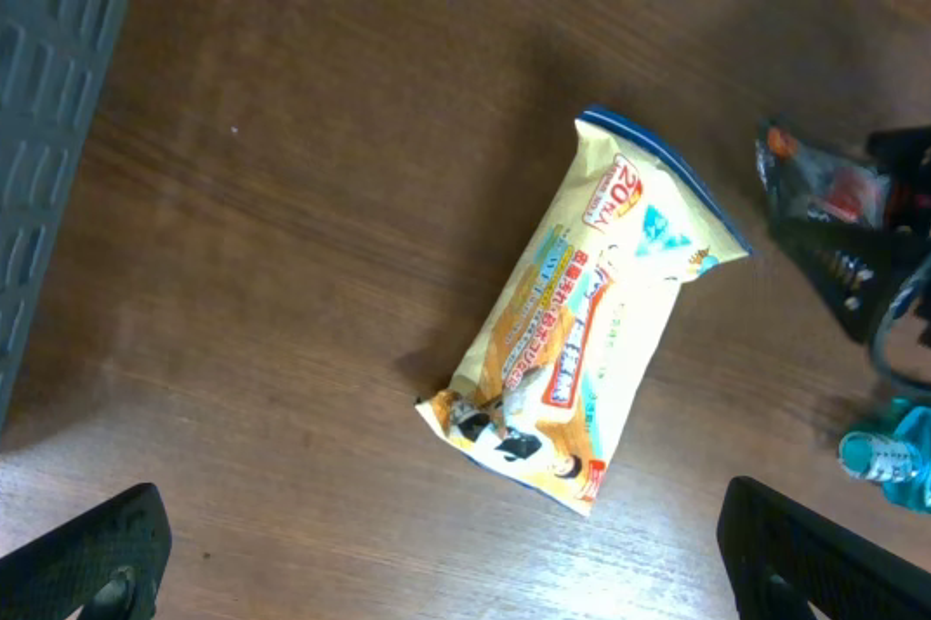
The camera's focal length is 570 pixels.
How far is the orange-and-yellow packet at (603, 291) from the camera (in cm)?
30.8
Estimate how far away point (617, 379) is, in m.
0.34
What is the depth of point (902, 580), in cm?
6.5
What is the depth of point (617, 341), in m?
0.34
